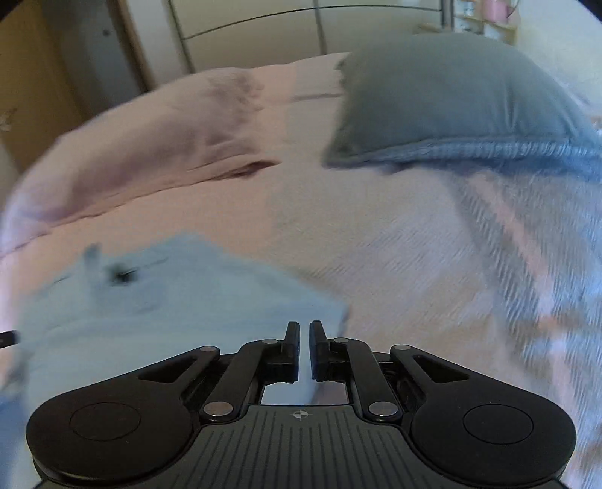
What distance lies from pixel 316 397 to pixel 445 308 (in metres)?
0.117

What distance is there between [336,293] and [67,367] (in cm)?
28.3

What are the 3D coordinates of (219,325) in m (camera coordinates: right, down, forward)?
(-0.054, 0.046, 0.198)

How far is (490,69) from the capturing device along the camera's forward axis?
0.809 feet

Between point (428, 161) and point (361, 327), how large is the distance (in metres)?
0.235

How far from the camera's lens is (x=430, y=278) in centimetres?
20.7

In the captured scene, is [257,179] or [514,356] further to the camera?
[257,179]

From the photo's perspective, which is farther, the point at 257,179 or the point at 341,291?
the point at 257,179

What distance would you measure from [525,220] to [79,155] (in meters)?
0.724

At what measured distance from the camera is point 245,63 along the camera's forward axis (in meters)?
1.325

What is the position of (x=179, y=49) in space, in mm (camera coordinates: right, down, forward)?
(-692, -1302, 1232)

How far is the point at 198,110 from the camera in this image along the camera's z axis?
15.69 inches

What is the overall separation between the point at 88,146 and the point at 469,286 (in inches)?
25.01

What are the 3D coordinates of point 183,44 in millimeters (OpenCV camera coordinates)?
(-658, -1315, 1206)

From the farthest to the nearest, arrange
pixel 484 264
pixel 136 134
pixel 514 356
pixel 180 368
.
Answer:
pixel 136 134 > pixel 484 264 > pixel 514 356 > pixel 180 368

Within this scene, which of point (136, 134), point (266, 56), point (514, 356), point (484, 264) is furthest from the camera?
point (266, 56)

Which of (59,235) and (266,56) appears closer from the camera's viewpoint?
(59,235)

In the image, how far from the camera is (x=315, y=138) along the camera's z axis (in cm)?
37.6

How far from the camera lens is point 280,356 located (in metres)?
0.093

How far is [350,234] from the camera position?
0.251 metres

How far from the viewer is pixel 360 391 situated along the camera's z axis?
6.4cm

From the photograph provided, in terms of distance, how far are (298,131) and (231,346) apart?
13.38 inches

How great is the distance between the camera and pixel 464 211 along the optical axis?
24.1 centimetres
